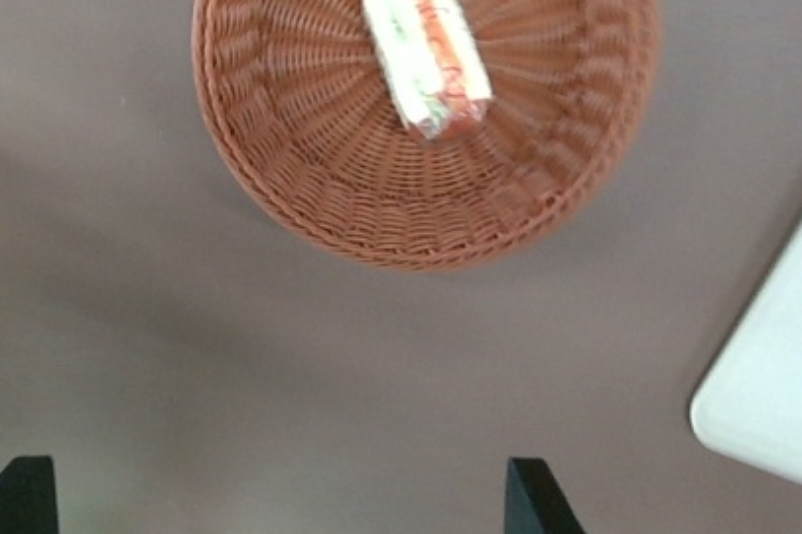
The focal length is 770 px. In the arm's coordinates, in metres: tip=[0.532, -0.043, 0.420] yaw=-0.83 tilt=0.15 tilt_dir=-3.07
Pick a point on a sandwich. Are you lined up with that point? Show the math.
Sandwich: at (418, 26)
Spot straight below the gripper: (375, 140)
Error right in the image ≈ 0.029 m
Error up in the image ≈ 0.082 m
Image right, in the arm's axes = (cos(yaw), sin(yaw)) = (cos(-0.83), sin(-0.83)) = (0.675, -0.738)
Image up, in the arm's axes = (-sin(yaw), cos(yaw)) = (0.738, 0.675)
Move = error right · image right + error up · image up = 0.029 · (0.675, -0.738) + 0.082 · (0.738, 0.675) = (0.080, 0.034) m
New position = tip + move = (0.532, -0.043) + (0.080, 0.034) = (0.612, -0.009) m
Distance to move = √(0.080² + 0.034²) = 0.087 m
Lined up (within 0.02 m)? 0.087 ≥ 0.02, so no
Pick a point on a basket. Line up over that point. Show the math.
Basket: at (280, 134)
Spot straight below the gripper: (375, 140)
Error right in the image ≈ -0.068 m
Error up in the image ≈ 0.004 m
Image right, in the arm's axes = (cos(yaw), sin(yaw)) = (cos(-0.83), sin(-0.83)) = (0.675, -0.738)
Image up, in the arm's axes = (-sin(yaw), cos(yaw)) = (0.738, 0.675)
Move = error right · image right + error up · image up = -0.068 · (0.675, -0.738) + 0.004 · (0.738, 0.675) = (-0.043, 0.053) m
New position = tip + move = (0.532, -0.043) + (-0.043, 0.053) = (0.489, 0.010) m
Distance to move = √((-0.043)² + 0.053²) = 0.068 m
Lined up to begin with (within 0.02 m)? 0.068 ≥ 0.02, so no
